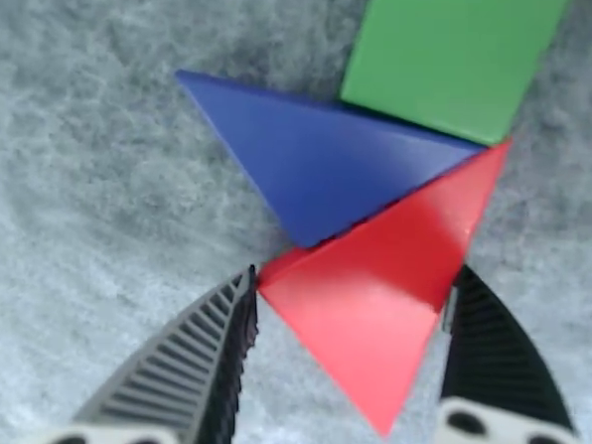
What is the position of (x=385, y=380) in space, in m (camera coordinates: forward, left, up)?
(0.126, -0.025, -0.045)

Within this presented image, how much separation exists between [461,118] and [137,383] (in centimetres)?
8.4

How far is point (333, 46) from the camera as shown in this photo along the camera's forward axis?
99 mm

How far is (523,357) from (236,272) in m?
0.073

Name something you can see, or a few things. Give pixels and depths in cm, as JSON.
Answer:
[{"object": "blue triangle", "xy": [325, 169], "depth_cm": 10.0}, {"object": "green square", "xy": [452, 54], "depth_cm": 8.9}, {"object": "red triangle", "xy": [384, 314], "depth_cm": 11.6}]

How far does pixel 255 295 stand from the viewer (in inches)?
4.63

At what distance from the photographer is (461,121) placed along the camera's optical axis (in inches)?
3.75

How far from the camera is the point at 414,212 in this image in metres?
0.104

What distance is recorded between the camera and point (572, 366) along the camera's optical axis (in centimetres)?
13.6

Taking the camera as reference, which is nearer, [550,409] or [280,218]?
[550,409]

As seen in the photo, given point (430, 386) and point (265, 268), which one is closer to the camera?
point (265, 268)

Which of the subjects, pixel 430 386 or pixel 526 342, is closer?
pixel 526 342

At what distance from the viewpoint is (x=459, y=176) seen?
0.325ft

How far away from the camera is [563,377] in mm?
138

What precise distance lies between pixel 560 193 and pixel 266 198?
74mm

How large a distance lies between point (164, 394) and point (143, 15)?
78 millimetres

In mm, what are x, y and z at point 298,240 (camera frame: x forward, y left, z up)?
(110, -1, -5)

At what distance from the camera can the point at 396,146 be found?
0.098 metres
